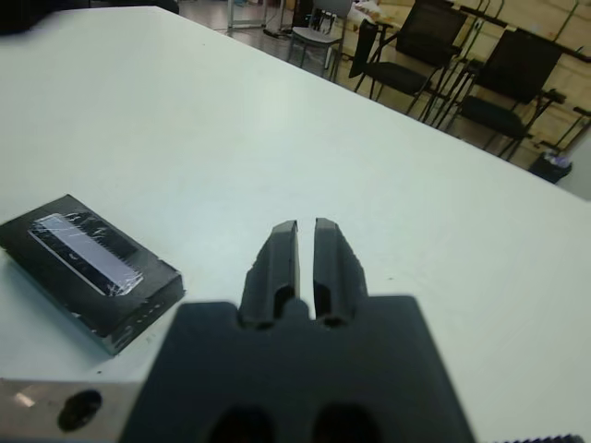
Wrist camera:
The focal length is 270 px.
Does the surface at (84, 19) sit beyond the 40 centimetres mark from the camera? -> Yes
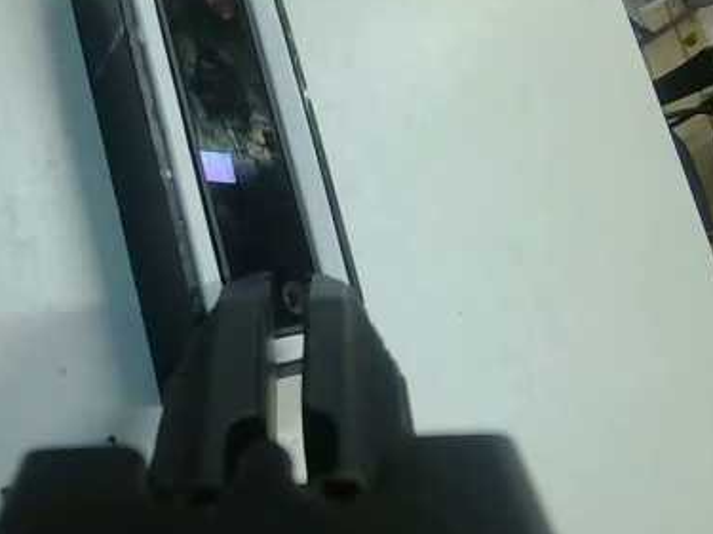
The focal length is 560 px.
Does the surface at (75, 287) sit beyond the 8 centimetres mark from the camera? -> Yes
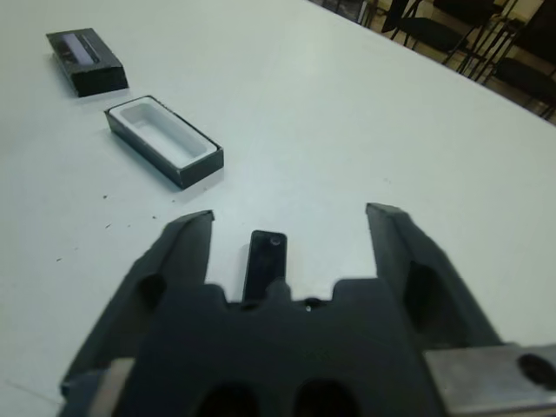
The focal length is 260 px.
Does the surface at (113, 117) sit beyond the 56 centimetres mark from the camera? -> No
